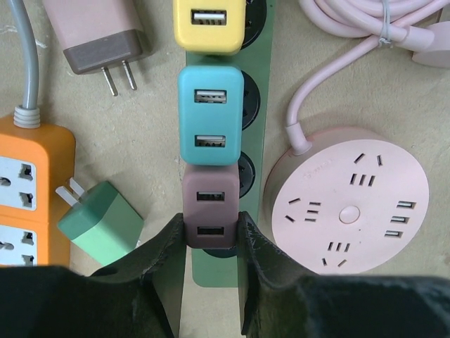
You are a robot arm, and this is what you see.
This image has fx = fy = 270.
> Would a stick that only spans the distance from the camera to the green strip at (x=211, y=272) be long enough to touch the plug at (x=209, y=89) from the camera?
Yes.
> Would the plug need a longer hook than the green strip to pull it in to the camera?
No.
